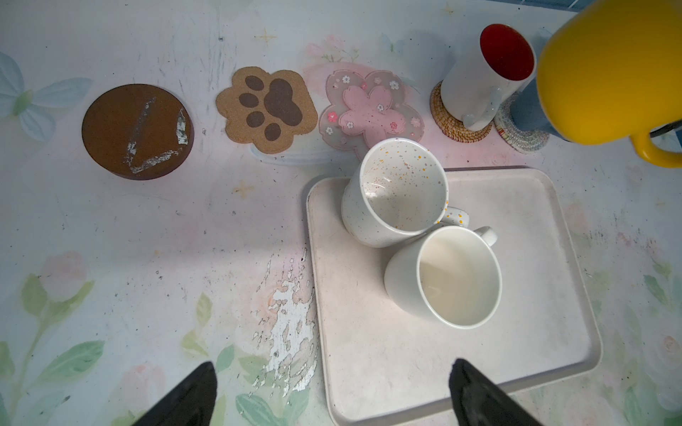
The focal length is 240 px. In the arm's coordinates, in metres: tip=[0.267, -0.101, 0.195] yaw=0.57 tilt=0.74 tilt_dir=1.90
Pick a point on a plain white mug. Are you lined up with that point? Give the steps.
Plain white mug: pixel (488, 83)
Spot straight below the gripper: (300, 314)
Gap right in the picture: about 0.219 m
Gap up in the picture: about 0.256 m
Picture right, in the arm's axes = (cos(yaw), sin(yaw)) = (cos(0.57), sin(0.57)) = (0.842, 0.540)
Picture up, in the arm's axes = (-sin(yaw), cos(yaw)) = (-0.540, 0.842)
Move = gap right * picture right + gap up * picture up = 0.219 * (0.842, 0.540) + 0.256 * (-0.540, 0.842) = (0.046, 0.334) m
Goal = tip + move = (0.267, -0.101) + (0.046, 0.334) = (0.313, 0.233) m
Length of the move = sqrt(0.046^2 + 0.334^2) = 0.337 m
Lined up (within 0.02 m)? 0.337 >= 0.02, so no
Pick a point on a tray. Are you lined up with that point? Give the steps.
Tray: pixel (389, 354)
Spot straight below the gripper: (300, 314)
Gap right in the picture: about 0.103 m
Gap up in the picture: about -0.043 m
Picture right, in the arm's axes = (cos(yaw), sin(yaw)) = (cos(0.57), sin(0.57)) = (0.842, 0.540)
Picture up, in the arm's axes = (-sin(yaw), cos(yaw)) = (-0.540, 0.842)
Move = gap right * picture right + gap up * picture up = 0.103 * (0.842, 0.540) + (-0.043) * (-0.540, 0.842) = (0.110, 0.019) m
Goal = tip + move = (0.267, -0.101) + (0.110, 0.019) = (0.377, -0.082) m
Length of the move = sqrt(0.110^2 + 0.019^2) = 0.112 m
Lined up (within 0.02 m)? 0.112 >= 0.02, so no
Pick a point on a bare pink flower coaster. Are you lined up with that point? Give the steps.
Bare pink flower coaster: pixel (368, 114)
Spot straight below the gripper: (300, 314)
Gap right in the picture: about 0.088 m
Gap up in the picture: about 0.252 m
Picture right, in the arm's axes = (cos(yaw), sin(yaw)) = (cos(0.57), sin(0.57)) = (0.842, 0.540)
Picture up, in the arm's axes = (-sin(yaw), cos(yaw)) = (-0.540, 0.842)
Move = gap right * picture right + gap up * picture up = 0.088 * (0.842, 0.540) + 0.252 * (-0.540, 0.842) = (-0.062, 0.260) m
Goal = tip + move = (0.267, -0.101) + (-0.062, 0.260) = (0.205, 0.159) m
Length of the move = sqrt((-0.062)^2 + 0.260^2) = 0.267 m
Lined up (within 0.02 m)? 0.267 >= 0.02, so no
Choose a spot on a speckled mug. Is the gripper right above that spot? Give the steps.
Speckled mug: pixel (394, 203)
Spot straight below the gripper: (300, 314)
Gap right in the picture: about 0.116 m
Gap up in the picture: about 0.125 m
Picture right, in the arm's axes = (cos(yaw), sin(yaw)) = (cos(0.57), sin(0.57)) = (0.842, 0.540)
Picture up, in the arm's axes = (-sin(yaw), cos(yaw)) = (-0.540, 0.842)
Move = gap right * picture right + gap up * picture up = 0.116 * (0.842, 0.540) + 0.125 * (-0.540, 0.842) = (0.030, 0.168) m
Goal = tip + move = (0.267, -0.101) + (0.030, 0.168) = (0.297, 0.067) m
Length of the move = sqrt(0.030^2 + 0.168^2) = 0.171 m
Lined up (within 0.02 m)? 0.171 >= 0.02, so no
